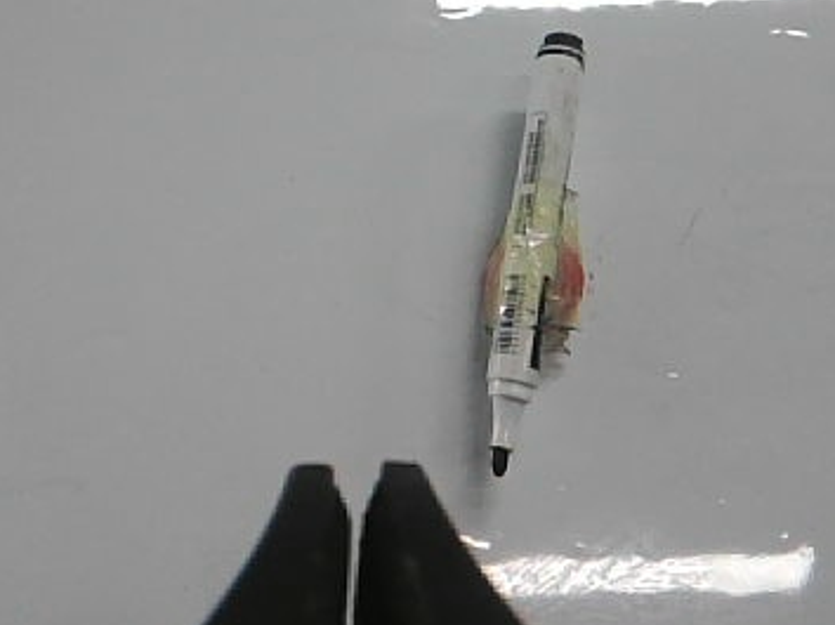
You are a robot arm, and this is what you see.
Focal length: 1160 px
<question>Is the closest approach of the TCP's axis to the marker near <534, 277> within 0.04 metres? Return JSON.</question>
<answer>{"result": false}</answer>
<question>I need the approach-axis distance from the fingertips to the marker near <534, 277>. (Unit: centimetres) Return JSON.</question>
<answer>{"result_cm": 21.0}</answer>
